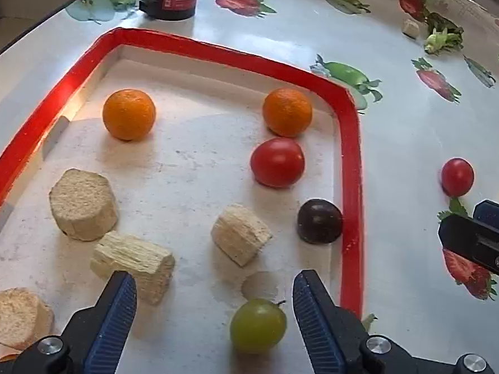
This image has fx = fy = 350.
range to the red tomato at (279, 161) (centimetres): 21
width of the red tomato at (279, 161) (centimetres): 3
